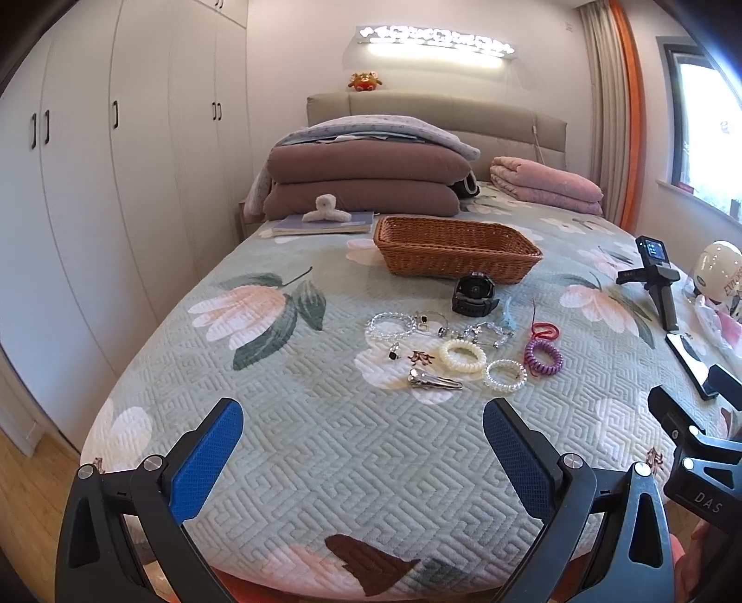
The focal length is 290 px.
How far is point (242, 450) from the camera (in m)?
0.217
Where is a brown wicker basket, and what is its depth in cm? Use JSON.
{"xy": [416, 246], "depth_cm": 41.8}
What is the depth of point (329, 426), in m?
0.244
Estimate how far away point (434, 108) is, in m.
1.478
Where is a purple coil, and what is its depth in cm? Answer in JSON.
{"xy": [537, 344], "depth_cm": 31.3}
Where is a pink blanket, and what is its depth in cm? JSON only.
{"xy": [534, 195], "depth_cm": 122.1}
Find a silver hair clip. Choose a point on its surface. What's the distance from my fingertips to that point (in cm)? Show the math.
Where the fingertips would meet: at (365, 391), depth ≈ 13.1 cm
Silver hair clip: at (418, 377), depth ≈ 28.4 cm
Ahead = object depth − fingertip depth = 28.4 − 13.1 = 15.3 cm
Right of the fingertips ≈ 5.4 cm
Down from the fingertips ≈ 2.7 cm
Straight-line distance = √(ahead² + right² + down²) = √(15.3² + 5.4² + 2.7²) = 16.4 cm
